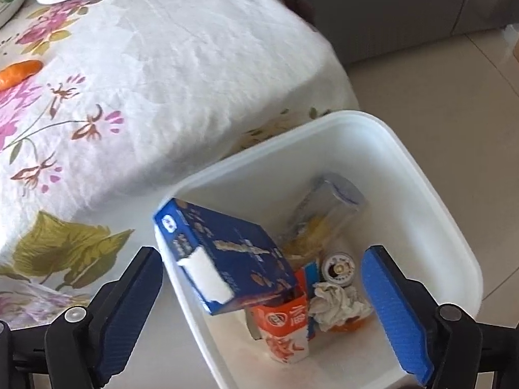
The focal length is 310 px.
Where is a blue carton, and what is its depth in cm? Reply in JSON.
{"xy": [231, 258], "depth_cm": 23.1}
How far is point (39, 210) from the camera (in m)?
0.197
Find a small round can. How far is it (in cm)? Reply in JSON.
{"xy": [340, 268], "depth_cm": 38.7}
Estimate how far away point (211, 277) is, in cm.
19.8
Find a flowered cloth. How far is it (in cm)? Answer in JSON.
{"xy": [170, 65], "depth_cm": 25.5}
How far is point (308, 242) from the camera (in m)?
0.373
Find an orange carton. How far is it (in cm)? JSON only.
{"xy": [284, 324], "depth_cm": 32.2}
